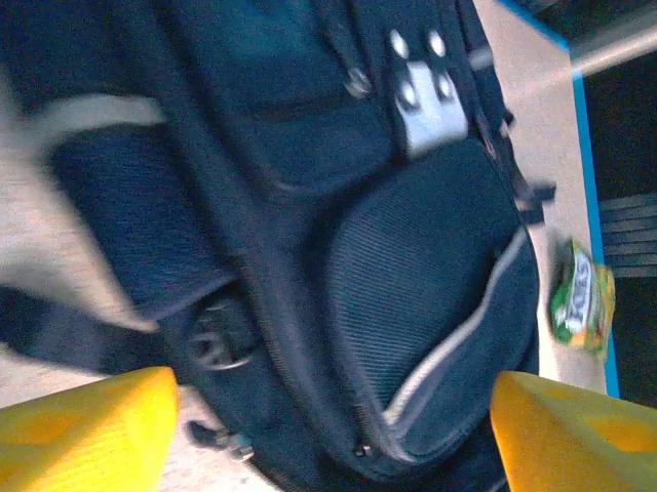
The glossy packet located at (x=581, y=308) is how far from the camera?
=> 49.3 cm
How far is the student bag located at (x=431, y=297) to the glossy packet located at (x=581, y=308)?
=> 36.8 cm
Of the spot at pixel (x=527, y=32) and the student bag located at (x=431, y=297), is the latter farther from the camera? Reply YES or NO.
=> NO
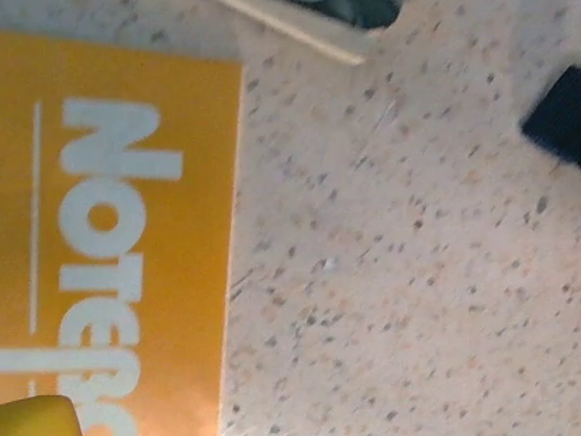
The spot at pixel (x=55, y=56) is how far from the camera?
=> 12.5 cm
How far is the orange notebook located at (x=92, y=317) to the spot at pixel (x=443, y=293)?
=> 9.4 cm
Of the spot at pixel (x=374, y=318) and the spot at pixel (x=14, y=49), is the latter farther from the camera? Reply YES or NO.
=> NO
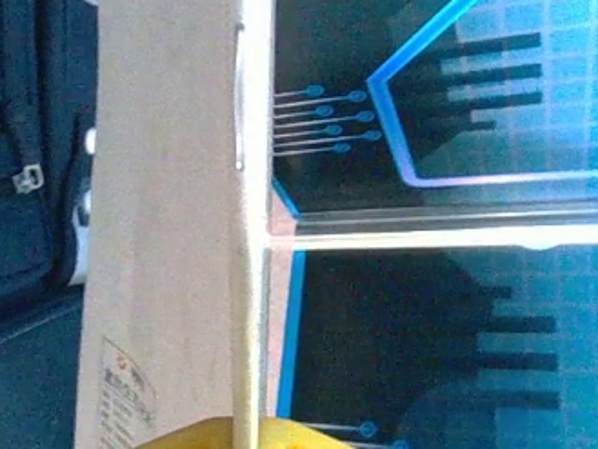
The spot at pixel (x=457, y=49) is how far from the camera?
=> 63.7 cm
How far is the spot at pixel (x=546, y=340) to the spot at pixel (x=457, y=49)?
=> 37.6 cm
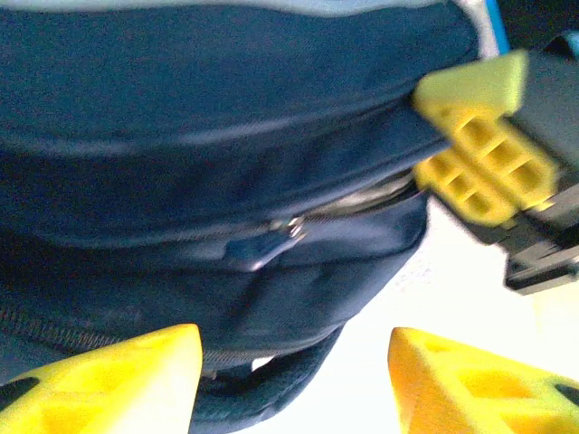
The spot at pixel (x=541, y=71) is how far from the camera?
=> 12.9 cm
How far is the spot at pixel (x=541, y=71) to the bag located at (x=226, y=154)?
=> 12.0 cm
